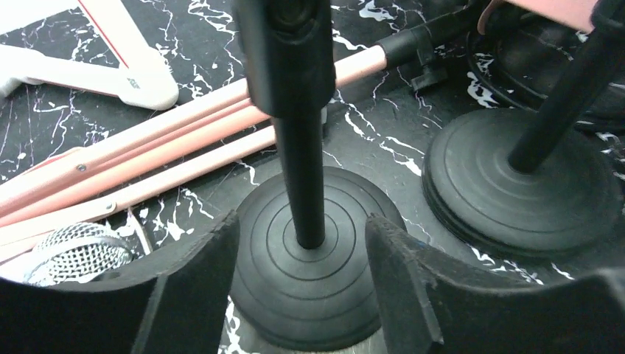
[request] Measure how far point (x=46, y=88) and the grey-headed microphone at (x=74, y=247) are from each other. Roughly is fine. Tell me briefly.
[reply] Point (x=46, y=88) and the grey-headed microphone at (x=74, y=247) are 26 centimeters apart.
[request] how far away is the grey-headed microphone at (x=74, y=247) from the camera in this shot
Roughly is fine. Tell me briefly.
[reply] The grey-headed microphone at (x=74, y=247) lies at roughly 17 centimeters from the camera.
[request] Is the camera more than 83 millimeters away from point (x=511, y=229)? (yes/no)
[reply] yes
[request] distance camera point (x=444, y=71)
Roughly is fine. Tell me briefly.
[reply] The depth of point (x=444, y=71) is 26 centimeters.
